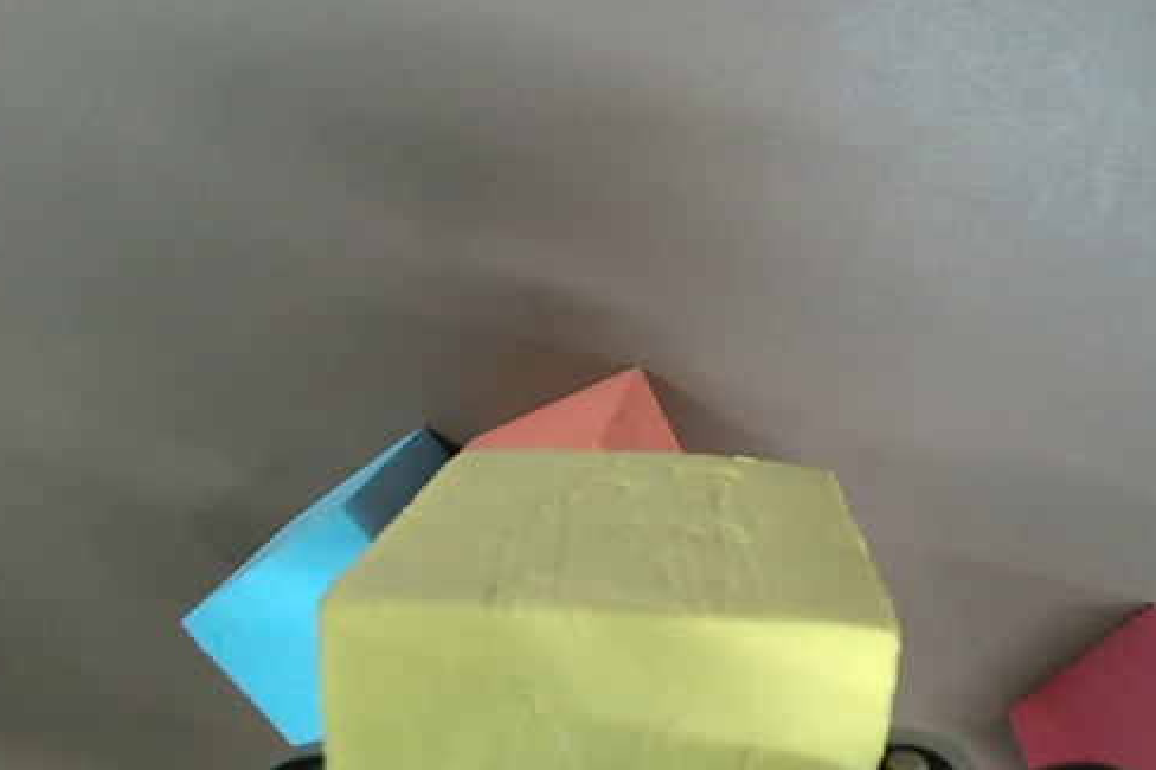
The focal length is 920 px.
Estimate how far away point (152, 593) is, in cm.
30.6
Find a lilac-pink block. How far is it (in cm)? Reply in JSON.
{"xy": [1142, 707], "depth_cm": 25.6}
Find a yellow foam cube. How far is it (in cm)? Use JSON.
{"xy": [609, 666], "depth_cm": 9.7}
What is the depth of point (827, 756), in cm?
10.1
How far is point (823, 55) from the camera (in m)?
0.25
